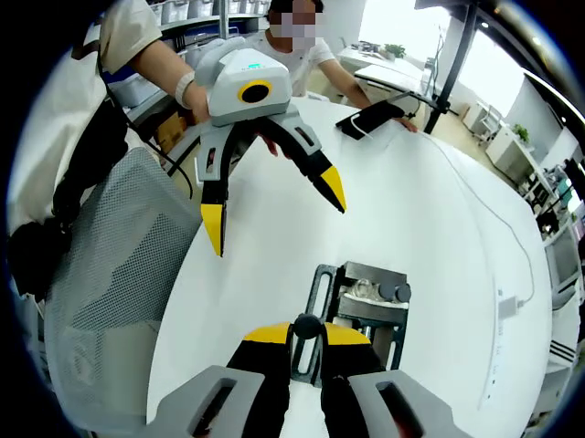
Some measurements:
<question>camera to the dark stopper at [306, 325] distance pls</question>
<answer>11.7 cm.</answer>
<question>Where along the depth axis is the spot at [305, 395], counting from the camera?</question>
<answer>16.8 cm.</answer>
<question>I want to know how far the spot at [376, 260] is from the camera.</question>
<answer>26.0 cm.</answer>
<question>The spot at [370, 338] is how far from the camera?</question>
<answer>18.3 cm.</answer>
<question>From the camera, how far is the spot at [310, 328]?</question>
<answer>11.7 cm.</answer>
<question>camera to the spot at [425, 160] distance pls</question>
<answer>39.9 cm.</answer>
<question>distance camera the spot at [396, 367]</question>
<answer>18.4 cm.</answer>
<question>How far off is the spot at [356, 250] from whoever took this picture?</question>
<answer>26.5 cm.</answer>
